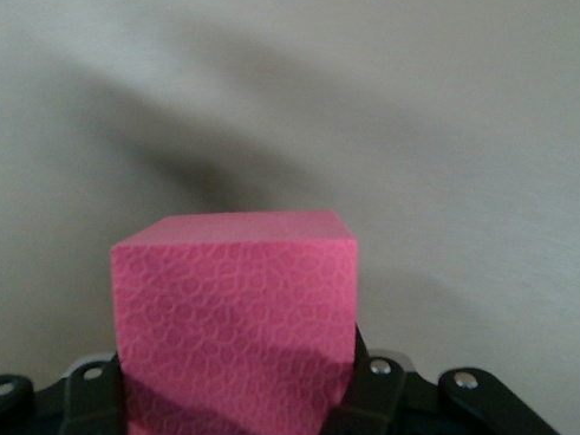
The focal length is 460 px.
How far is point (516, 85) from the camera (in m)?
0.272
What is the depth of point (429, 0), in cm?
28.7
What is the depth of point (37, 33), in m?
0.340
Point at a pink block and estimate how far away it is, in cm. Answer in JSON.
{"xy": [235, 303], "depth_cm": 11.1}
